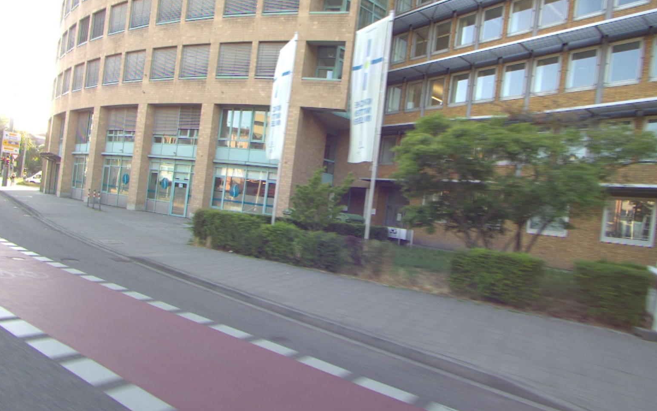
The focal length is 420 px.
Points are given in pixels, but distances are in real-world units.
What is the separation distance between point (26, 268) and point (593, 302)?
33.3 ft

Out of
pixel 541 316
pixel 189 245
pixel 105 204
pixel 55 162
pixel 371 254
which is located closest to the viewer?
pixel 541 316

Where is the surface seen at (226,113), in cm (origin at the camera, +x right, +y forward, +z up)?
(-649, 2667, 558)

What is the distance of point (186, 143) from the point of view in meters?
27.3

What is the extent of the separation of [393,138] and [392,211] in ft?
15.2

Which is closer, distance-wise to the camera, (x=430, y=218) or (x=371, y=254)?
(x=371, y=254)

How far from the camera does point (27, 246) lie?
32.8ft

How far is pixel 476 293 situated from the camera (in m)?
8.95

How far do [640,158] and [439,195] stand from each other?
4116 millimetres

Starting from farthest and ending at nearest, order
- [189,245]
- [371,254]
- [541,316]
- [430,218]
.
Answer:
[189,245]
[430,218]
[371,254]
[541,316]

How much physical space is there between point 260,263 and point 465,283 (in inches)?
193

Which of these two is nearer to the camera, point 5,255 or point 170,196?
point 5,255

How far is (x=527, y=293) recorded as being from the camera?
328 inches

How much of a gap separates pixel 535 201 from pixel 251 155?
17.5 m

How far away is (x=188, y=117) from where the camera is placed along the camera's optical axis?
26.5 metres

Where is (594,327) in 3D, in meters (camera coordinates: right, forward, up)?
(4.69, 7.56, -2.08)

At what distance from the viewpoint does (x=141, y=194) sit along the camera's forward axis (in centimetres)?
2728

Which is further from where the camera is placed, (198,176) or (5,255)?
(198,176)

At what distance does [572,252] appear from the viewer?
1844 centimetres

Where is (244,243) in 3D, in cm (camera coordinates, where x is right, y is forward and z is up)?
(-234, 1162, -101)

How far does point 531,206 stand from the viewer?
974cm

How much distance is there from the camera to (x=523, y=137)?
8.24 m

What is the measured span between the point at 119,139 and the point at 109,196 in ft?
15.2
